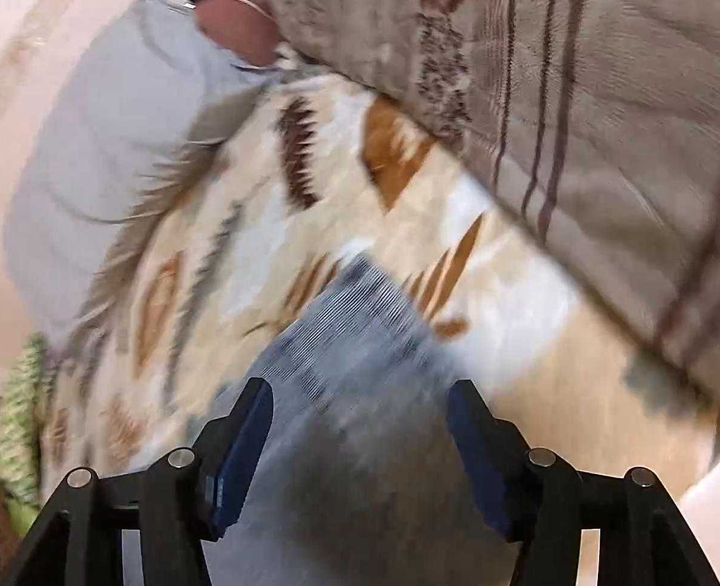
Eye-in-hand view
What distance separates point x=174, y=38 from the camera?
Around 43.8 centimetres.

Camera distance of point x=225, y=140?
Around 50.0 centimetres.

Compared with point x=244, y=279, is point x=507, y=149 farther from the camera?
No.

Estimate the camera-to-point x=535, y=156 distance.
Around 13.5 centimetres.

